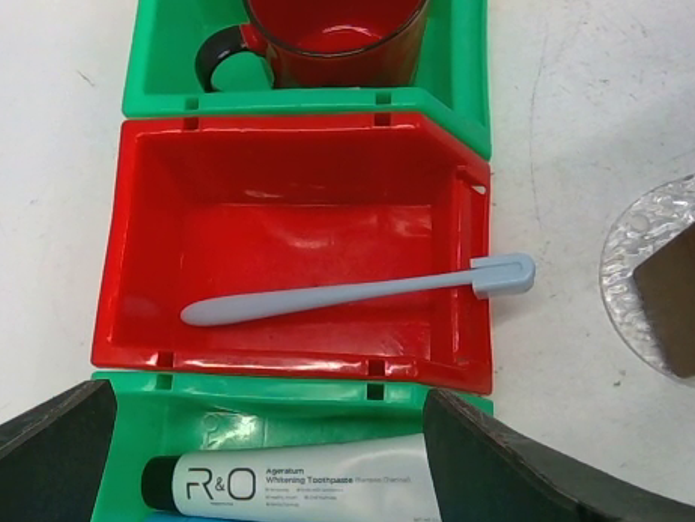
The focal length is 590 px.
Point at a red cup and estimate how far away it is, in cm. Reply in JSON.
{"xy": [330, 24], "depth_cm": 34.3}
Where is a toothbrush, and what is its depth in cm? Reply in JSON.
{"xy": [501, 273], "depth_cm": 26.6}
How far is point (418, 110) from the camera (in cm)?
26.4
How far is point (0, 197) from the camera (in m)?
0.375
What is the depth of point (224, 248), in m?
0.343
